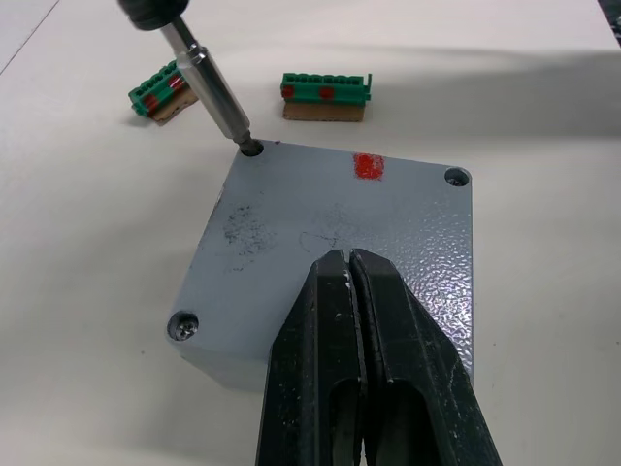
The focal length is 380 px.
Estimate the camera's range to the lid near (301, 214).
10.9cm
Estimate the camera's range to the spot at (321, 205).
11.0cm
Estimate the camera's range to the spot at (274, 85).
21.7cm
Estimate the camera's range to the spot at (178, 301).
9.5cm
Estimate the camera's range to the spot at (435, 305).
9.3cm
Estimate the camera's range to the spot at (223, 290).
9.7cm
